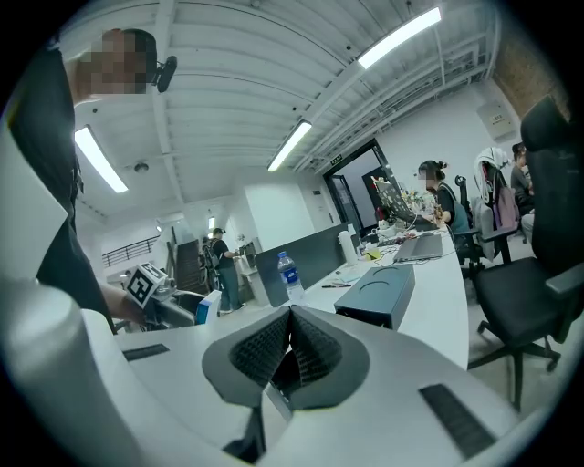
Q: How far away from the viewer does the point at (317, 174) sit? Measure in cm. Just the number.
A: 358
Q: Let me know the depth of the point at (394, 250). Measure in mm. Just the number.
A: 694
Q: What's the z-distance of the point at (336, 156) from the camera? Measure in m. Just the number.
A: 2.82
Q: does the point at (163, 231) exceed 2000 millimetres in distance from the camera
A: yes
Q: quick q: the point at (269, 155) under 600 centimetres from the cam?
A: yes
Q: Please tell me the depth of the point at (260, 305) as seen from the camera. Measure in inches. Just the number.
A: 94
